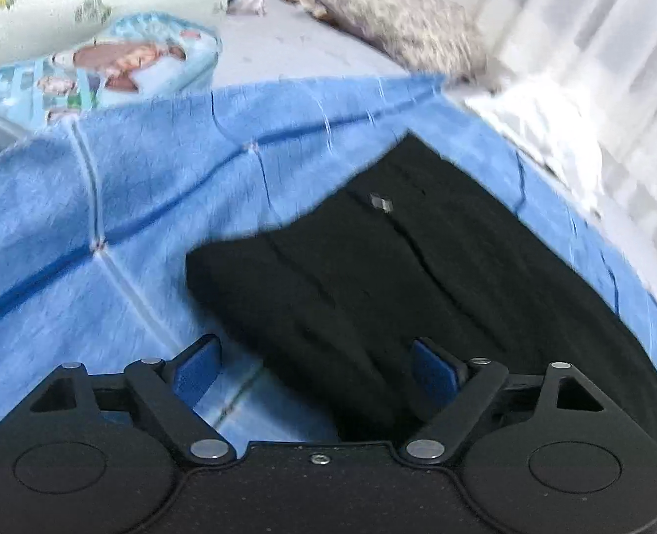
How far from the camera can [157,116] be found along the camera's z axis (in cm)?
17.4

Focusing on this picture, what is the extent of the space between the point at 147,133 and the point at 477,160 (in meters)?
0.406

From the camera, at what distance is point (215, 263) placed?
0.501 feet

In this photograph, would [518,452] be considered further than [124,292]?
No

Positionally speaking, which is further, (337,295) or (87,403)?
(337,295)

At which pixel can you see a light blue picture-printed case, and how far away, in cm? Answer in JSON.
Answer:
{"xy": [90, 75], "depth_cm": 15.6}

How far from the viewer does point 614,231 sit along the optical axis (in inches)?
29.70

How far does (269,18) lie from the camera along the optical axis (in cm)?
65.1

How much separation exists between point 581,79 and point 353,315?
1.488 m

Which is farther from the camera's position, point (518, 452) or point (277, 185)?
point (277, 185)

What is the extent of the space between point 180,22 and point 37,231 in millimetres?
243

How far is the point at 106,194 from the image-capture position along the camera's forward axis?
146mm

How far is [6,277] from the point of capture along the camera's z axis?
10.6 cm

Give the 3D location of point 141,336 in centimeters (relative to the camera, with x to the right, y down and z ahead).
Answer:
(-7.6, 2.9, 13.5)

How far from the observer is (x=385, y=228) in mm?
235

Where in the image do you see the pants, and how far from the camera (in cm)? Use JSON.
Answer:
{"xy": [420, 278], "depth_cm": 21.1}

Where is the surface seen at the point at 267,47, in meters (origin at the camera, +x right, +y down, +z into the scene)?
(-0.093, -0.335, 0.485)

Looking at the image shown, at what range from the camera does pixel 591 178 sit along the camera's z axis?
780 millimetres

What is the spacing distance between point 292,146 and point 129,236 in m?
0.133
